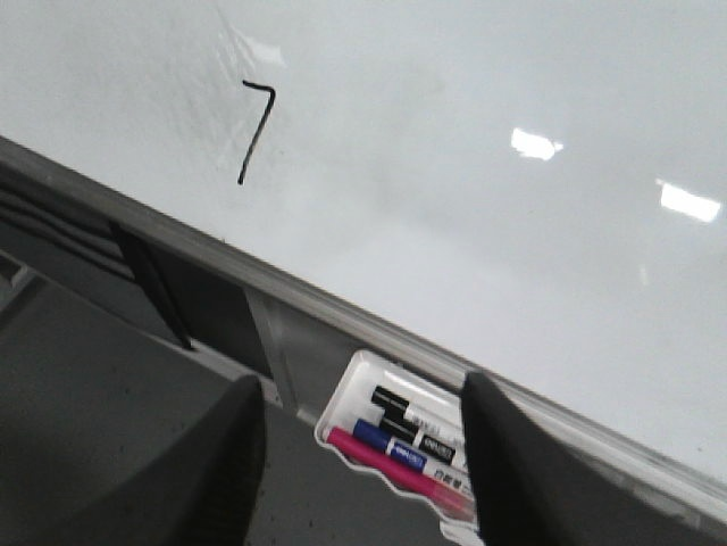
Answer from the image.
Estimate, in the real 3D scene, the distance from the spot at (469,528) to the spot at (665,92).

33.3 centimeters

Estimate, in the real 3D scene, the distance from the spot at (626,337) to the spot at (584,403).

4.3 centimeters

Estimate, in the real 3D scene, the distance from the spot at (626,126) to the spot at (590,171).

2.5 centimeters

I'd like the distance from the camera to the spot at (665,92).

24.6 centimeters

Is the spot at (626,126) located more distant from the camera compared to the spot at (469,528)? (yes/no)

No

Measured from the camera, is the spot at (584,403) farther than the spot at (98,399)? (yes/no)

No

Depth reading at the spot at (590,171)?

26.7 centimeters

